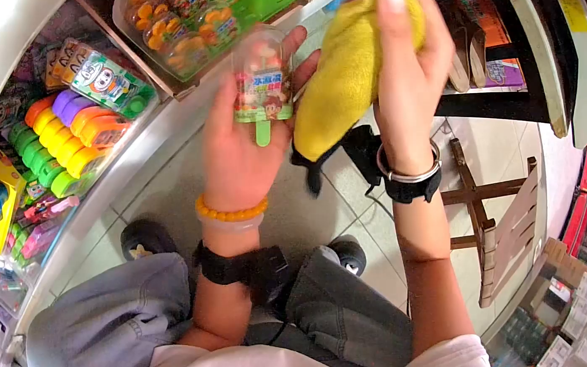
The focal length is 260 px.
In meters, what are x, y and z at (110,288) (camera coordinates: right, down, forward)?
(-0.230, 0.137, 0.249)

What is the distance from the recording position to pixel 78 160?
0.230 meters

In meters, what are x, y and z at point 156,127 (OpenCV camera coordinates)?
(-0.201, -0.086, 0.339)

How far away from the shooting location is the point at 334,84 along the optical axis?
16.3 cm

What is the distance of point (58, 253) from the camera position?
31.7 centimetres

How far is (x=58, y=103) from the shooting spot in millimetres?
208

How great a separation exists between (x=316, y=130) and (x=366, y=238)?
509 mm

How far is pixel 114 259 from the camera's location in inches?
19.18

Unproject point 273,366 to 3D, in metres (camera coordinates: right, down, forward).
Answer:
(-0.012, 0.172, 0.197)

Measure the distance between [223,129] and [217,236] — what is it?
111mm

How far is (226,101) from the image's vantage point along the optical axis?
0.171 meters

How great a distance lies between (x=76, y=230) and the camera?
33.4 cm

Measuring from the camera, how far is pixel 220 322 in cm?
26.6

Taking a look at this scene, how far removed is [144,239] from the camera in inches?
18.26
